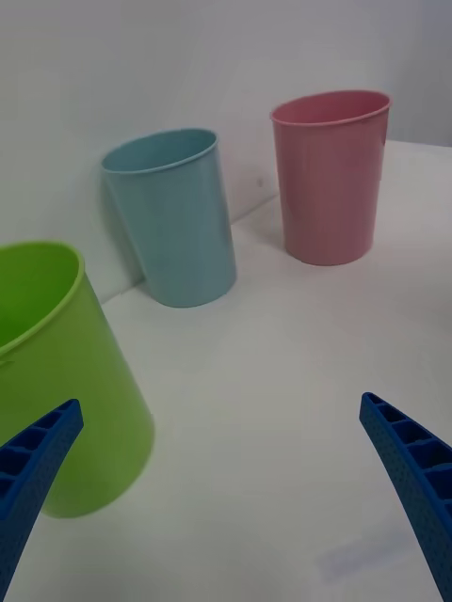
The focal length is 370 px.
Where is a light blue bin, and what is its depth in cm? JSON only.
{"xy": [174, 222], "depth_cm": 49.1}
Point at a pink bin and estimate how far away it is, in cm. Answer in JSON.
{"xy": [330, 179], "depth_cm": 51.6}
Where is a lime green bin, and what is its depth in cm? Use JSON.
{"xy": [56, 385], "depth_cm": 27.1}
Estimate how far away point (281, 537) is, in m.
0.32
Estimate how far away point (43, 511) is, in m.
0.38
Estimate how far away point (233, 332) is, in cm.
52.8
